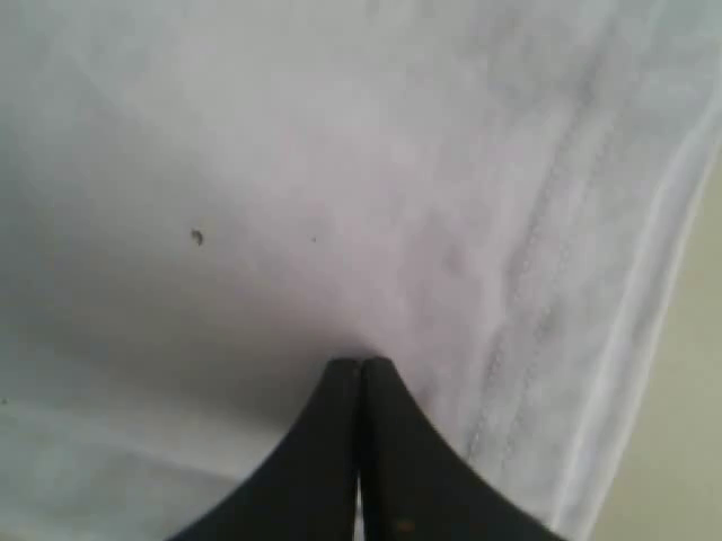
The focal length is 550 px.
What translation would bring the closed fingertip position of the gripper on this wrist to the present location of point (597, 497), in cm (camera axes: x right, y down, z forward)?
(5.1, 2.2, 0.0)

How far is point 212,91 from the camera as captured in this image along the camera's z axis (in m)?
0.107

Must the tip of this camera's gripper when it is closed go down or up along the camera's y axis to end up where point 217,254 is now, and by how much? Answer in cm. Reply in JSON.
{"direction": "up", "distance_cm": 3.1}

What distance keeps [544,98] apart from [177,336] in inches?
3.49

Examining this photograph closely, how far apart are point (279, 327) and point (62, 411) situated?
1.83 inches

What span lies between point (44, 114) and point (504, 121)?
0.090 m

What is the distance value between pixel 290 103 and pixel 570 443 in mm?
92

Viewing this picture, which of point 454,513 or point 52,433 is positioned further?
point 52,433

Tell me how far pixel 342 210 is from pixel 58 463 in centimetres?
7.7

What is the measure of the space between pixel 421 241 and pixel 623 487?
68 mm

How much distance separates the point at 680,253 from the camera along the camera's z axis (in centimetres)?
11.4

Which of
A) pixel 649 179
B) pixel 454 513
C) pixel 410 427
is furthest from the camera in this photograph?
pixel 649 179

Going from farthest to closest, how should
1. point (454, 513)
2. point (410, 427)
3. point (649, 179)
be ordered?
point (649, 179)
point (410, 427)
point (454, 513)

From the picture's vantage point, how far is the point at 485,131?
4.54 inches

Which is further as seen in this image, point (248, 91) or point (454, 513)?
point (248, 91)

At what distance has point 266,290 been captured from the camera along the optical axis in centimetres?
11.1

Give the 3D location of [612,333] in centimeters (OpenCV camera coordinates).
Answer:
(5.3, 1.8, 11.8)

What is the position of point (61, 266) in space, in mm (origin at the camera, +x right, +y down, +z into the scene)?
(-57, 4, 107)

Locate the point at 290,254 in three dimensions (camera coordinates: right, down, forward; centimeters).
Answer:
(-1.4, 0.1, 11.1)

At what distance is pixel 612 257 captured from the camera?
0.117m

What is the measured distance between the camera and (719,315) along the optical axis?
11.3 cm

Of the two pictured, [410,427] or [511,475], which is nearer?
[410,427]

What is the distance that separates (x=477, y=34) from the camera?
11.3cm

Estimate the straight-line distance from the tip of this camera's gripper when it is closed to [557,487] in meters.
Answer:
0.047

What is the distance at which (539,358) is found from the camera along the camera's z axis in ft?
0.388

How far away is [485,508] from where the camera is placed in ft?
0.220

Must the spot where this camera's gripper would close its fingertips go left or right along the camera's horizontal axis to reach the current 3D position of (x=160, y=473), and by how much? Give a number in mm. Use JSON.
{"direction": "left", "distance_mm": 41}
